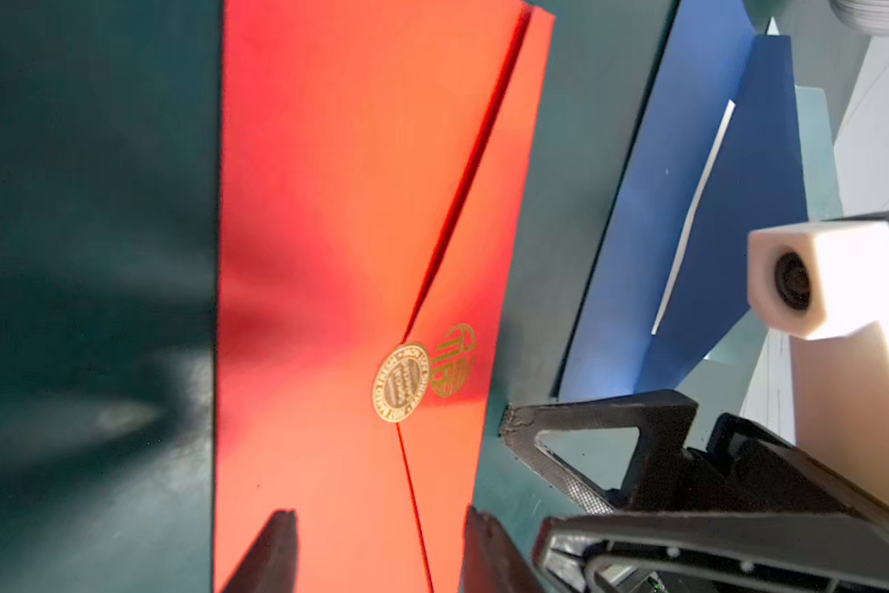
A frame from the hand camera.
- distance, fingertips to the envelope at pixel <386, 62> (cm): 10.4
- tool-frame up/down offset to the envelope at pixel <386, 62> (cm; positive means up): 8.2
